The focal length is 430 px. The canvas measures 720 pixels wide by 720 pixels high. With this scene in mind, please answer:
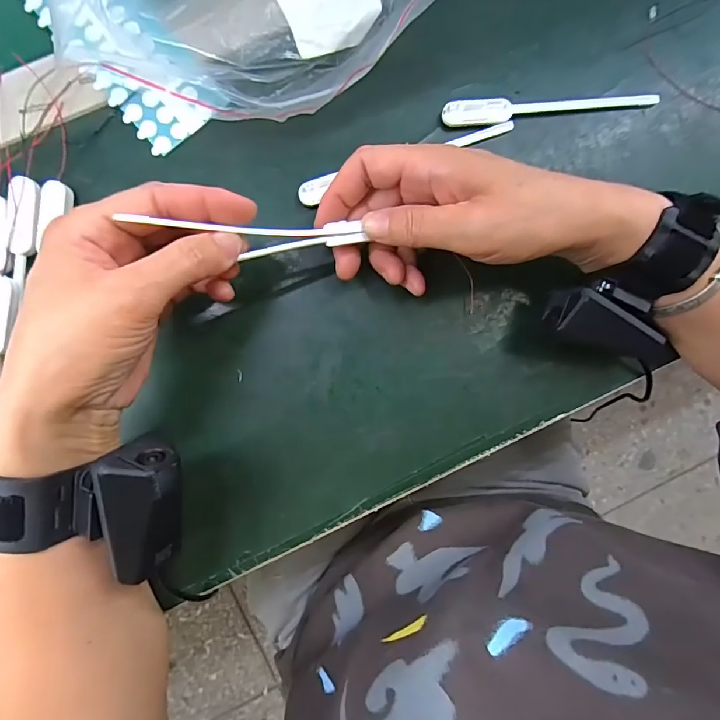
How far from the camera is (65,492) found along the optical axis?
193mm

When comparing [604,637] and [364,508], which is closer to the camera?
[604,637]

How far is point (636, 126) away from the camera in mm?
287

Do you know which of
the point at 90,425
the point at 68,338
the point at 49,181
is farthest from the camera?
the point at 49,181

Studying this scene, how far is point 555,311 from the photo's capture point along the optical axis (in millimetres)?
244

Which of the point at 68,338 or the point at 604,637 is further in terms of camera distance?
the point at 604,637

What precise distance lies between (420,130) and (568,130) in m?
0.10

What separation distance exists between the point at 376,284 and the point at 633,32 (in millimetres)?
245

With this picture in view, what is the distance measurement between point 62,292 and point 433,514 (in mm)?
303

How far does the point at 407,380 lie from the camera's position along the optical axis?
274mm

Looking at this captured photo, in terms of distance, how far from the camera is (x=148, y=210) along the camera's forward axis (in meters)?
0.20

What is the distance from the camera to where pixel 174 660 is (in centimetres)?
96.9

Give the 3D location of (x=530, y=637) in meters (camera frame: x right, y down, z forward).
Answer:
(0.092, 0.149, 0.230)

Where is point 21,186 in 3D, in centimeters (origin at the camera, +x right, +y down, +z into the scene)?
(-19.9, -10.2, 25.1)

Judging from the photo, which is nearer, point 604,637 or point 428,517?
point 604,637

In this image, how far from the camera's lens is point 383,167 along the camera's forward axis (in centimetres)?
22.2

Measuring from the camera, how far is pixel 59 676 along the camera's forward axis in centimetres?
20.2

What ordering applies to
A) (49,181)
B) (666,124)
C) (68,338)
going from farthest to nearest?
1. (666,124)
2. (49,181)
3. (68,338)

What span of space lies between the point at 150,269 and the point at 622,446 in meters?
1.14

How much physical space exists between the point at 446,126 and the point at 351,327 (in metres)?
0.14

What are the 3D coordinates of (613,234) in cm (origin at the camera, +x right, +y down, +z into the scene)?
(12.7, -6.3, 21.4)

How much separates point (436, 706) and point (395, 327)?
0.673ft

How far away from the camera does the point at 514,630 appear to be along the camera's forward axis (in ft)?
0.77
